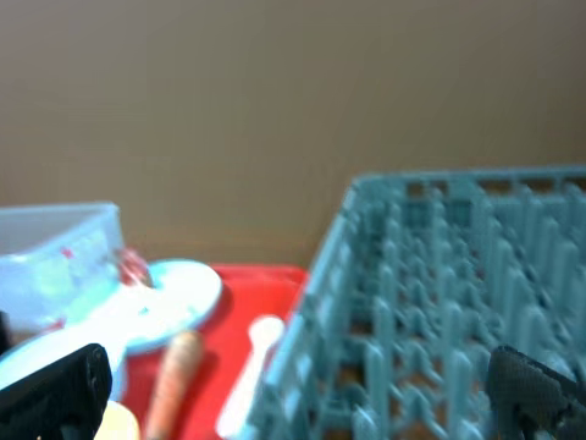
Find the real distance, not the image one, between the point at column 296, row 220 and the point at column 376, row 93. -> 235 millimeters
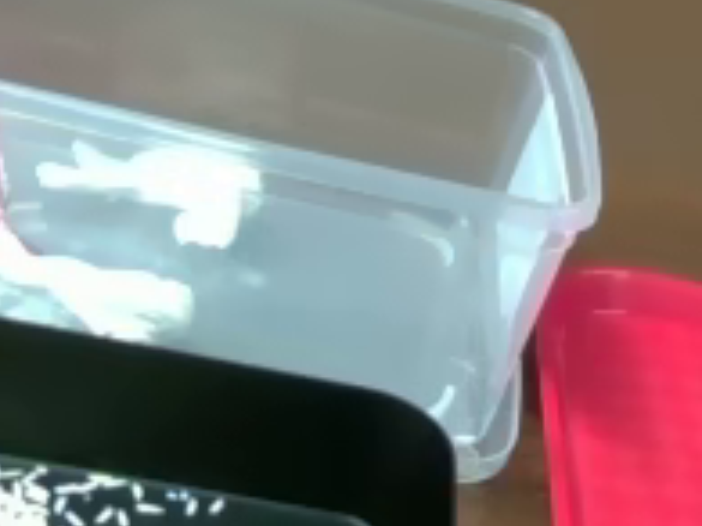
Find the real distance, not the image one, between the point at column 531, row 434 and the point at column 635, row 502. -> 45 millimeters
